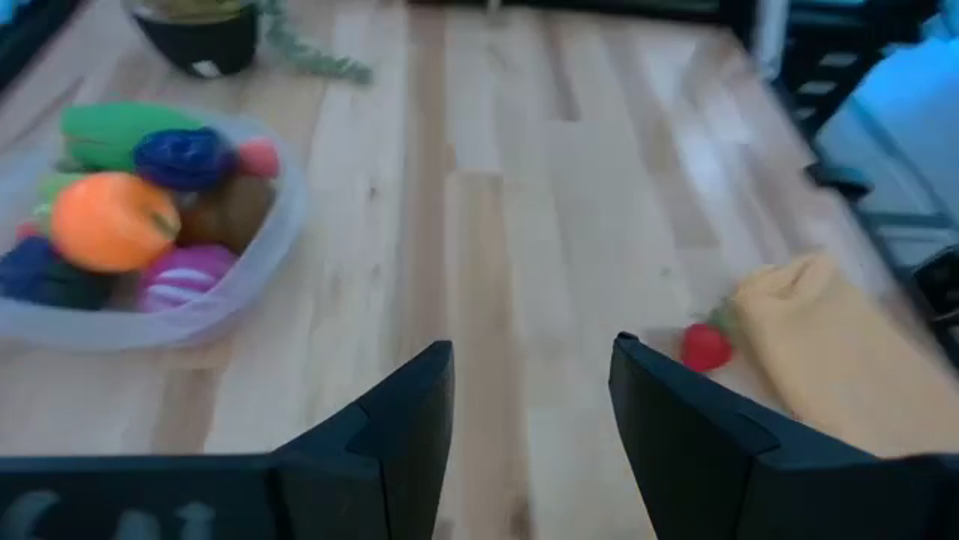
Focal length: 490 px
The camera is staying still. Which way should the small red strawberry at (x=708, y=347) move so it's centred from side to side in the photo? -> left
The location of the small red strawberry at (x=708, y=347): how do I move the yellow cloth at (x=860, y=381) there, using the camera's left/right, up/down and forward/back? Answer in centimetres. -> left by 10.2 cm, up by 2.3 cm, back by 0.5 cm
